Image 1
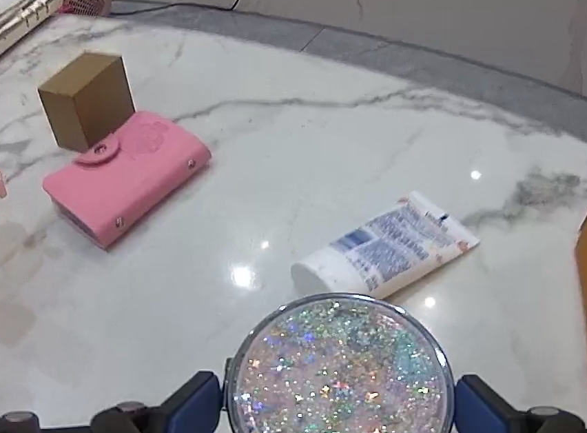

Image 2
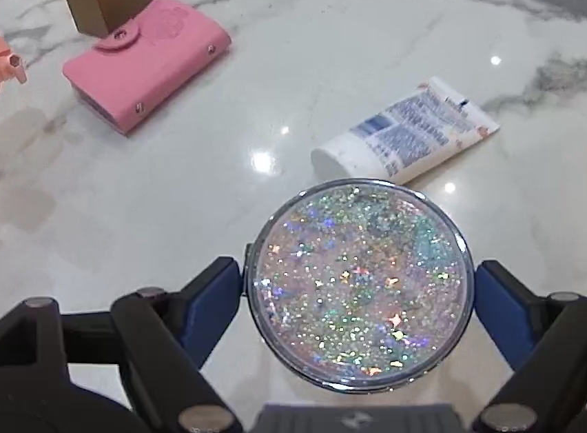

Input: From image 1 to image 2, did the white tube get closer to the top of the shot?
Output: Yes.
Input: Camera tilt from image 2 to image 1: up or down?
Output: Up.
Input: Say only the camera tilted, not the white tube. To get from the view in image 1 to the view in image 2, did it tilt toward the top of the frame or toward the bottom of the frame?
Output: Toward the bottom of the frame.
